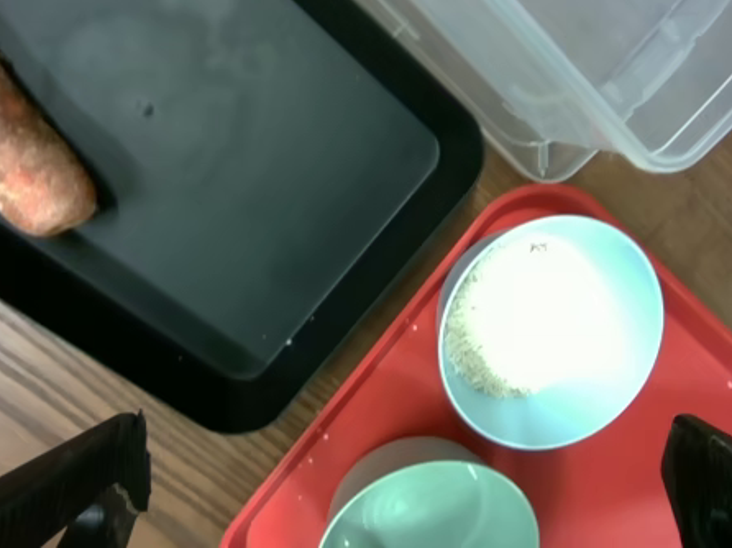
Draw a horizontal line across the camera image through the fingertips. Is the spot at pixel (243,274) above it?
yes
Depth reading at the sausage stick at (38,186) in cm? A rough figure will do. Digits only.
21
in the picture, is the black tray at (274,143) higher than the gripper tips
yes
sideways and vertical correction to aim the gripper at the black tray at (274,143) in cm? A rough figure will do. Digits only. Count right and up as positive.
-7, 1
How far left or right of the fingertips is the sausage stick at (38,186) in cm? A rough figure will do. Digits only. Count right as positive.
-15
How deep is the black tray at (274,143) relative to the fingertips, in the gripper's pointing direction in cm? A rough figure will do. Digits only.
18
